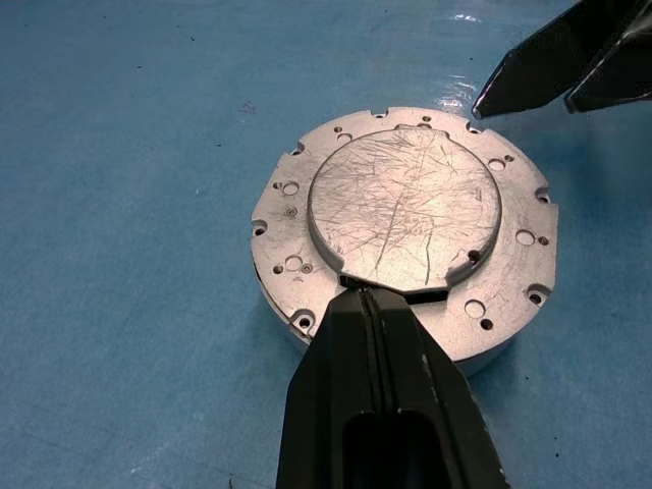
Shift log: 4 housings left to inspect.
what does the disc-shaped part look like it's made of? It looks like it's made of bare metal, possibly aluminium.
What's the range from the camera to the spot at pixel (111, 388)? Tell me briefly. I'd estimate 13.4 cm.
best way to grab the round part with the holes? grip it by the outer rim
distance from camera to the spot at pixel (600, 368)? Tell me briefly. It's 12.8 cm away.
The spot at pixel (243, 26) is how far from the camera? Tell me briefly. About 25.1 cm.
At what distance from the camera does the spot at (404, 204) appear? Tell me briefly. 11.2 cm or so.
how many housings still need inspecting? 4 housings
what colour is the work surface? blue
